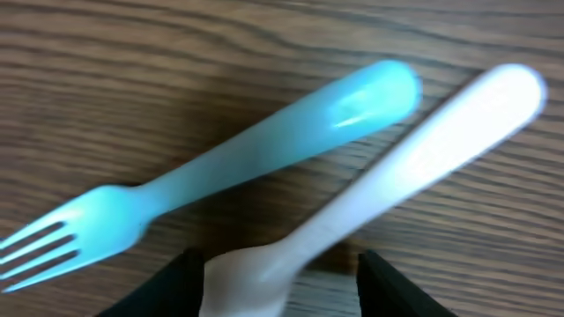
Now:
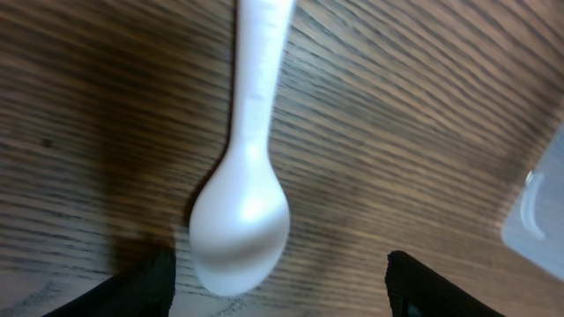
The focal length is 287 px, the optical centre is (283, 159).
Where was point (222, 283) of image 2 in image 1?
out of view
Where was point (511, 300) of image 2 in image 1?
out of view
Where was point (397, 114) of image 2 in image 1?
[499, 240]
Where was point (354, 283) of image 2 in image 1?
out of view
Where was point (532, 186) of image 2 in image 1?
out of view
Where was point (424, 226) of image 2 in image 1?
out of view
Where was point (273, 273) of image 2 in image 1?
out of view
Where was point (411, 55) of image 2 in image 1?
[499, 183]
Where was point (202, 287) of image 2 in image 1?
out of view
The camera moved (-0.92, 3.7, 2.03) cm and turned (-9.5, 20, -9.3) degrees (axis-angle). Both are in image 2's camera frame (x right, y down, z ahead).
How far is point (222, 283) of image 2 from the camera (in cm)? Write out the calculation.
In image 1: out of view, so can't triangulate
Estimated depth ≈ 10.6 cm
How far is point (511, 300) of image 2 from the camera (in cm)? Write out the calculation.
In image 1: out of view, so can't triangulate
Estimated depth ≈ 15.9 cm
